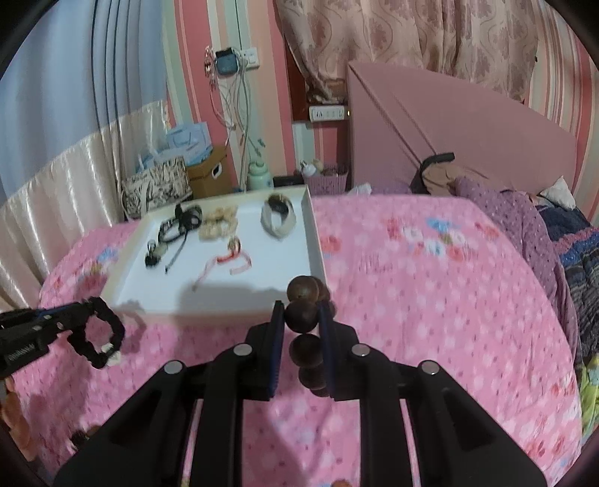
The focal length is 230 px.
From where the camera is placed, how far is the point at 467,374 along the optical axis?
0.164m

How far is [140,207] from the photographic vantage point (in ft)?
2.030

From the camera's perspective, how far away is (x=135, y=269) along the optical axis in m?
0.318

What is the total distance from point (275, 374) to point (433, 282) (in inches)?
10.02

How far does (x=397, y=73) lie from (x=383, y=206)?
2.297 feet

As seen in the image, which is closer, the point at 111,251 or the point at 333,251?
the point at 333,251

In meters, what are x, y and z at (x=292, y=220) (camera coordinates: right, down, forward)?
(-0.011, -0.037, 0.335)

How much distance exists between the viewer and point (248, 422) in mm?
164

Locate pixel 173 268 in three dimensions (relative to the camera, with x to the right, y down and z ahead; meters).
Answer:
(-0.193, 0.034, 0.315)

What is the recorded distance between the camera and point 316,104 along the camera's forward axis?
813 millimetres

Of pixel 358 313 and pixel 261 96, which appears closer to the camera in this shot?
pixel 358 313

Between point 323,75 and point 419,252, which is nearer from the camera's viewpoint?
point 419,252

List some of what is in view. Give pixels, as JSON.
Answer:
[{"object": "bead bracelet", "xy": [301, 317]}]

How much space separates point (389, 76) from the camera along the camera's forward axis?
2.167 ft

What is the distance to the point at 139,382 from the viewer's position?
18.4cm

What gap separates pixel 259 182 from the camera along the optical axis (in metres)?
0.956

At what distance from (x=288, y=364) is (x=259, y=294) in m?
0.096

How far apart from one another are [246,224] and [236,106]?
721 mm
